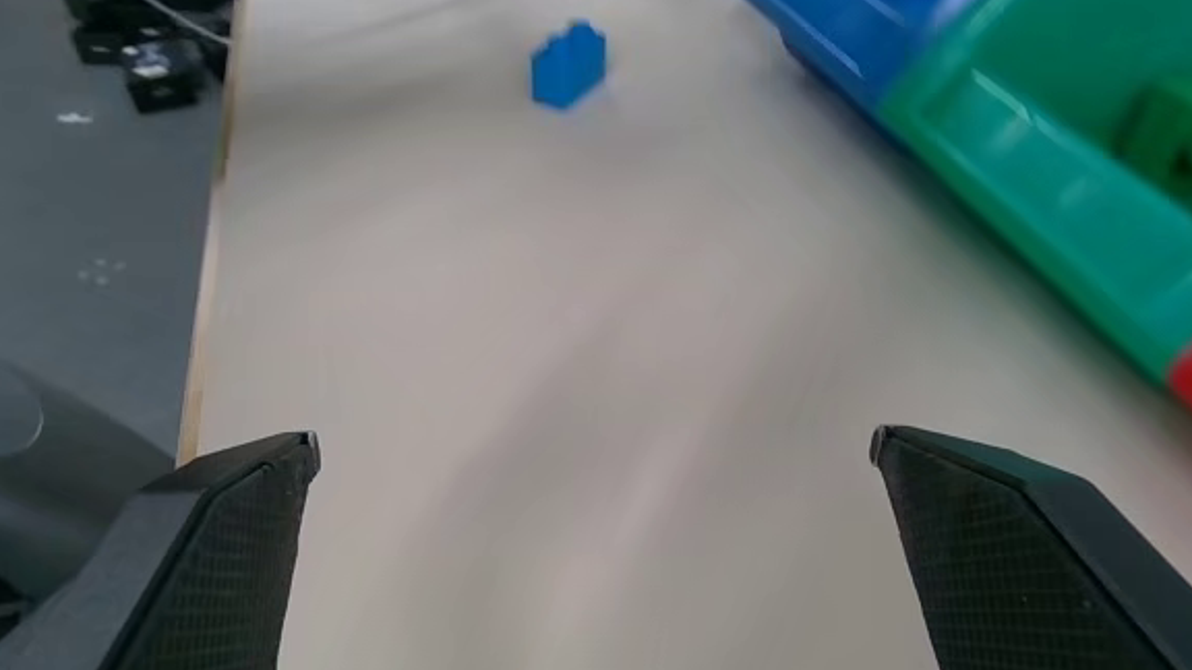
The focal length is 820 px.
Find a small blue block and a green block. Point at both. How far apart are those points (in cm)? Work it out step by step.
Small blue block: at (570, 61), depth ≈ 29.3 cm
Green block: at (1017, 106), depth ≈ 21.4 cm
Difference across the image ≈ 12.5 cm
Depth difference = 29.3 - 21.4 = 7.9 cm
Straight-line distance = sqrt(difference across the image^2 + depth difference^2) = sqrt(12.5^2 + 7.9^2) = 14.8 cm
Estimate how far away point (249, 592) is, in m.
0.077
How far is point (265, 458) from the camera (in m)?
0.084
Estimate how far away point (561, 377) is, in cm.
20.7
